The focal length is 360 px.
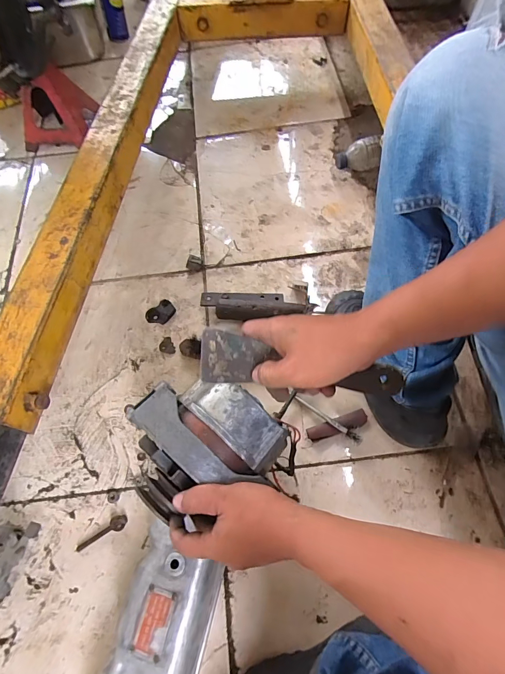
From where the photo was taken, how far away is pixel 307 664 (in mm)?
424

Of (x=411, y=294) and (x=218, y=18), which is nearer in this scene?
(x=411, y=294)

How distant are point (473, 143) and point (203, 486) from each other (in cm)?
38.6

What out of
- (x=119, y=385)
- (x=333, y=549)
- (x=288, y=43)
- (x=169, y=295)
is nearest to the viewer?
(x=333, y=549)

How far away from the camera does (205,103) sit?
38.13 inches

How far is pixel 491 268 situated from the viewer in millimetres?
251

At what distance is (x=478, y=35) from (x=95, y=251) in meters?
0.562

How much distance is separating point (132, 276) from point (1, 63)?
399 millimetres

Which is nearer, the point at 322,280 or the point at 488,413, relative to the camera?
the point at 488,413

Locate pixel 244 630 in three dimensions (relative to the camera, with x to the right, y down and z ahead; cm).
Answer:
(-1.0, 39.5, 48.5)

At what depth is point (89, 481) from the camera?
1.862ft

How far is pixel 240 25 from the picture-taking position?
0.871 metres

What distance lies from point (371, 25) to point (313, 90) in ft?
0.689

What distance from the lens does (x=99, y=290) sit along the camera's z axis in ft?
2.369

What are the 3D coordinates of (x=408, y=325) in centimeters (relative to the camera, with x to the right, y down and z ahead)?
(12.0, -0.9, 27.6)

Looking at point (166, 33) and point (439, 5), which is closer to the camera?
point (166, 33)

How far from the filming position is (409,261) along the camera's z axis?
0.396m

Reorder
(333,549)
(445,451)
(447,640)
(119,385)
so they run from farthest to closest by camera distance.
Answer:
(119,385) > (445,451) > (333,549) > (447,640)

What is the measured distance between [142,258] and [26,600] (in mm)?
592

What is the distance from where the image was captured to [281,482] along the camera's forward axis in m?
0.566

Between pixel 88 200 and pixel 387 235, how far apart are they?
18.76 inches

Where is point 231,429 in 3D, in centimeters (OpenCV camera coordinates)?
(-2.3, 9.7, 37.7)

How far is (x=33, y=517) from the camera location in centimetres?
54.6
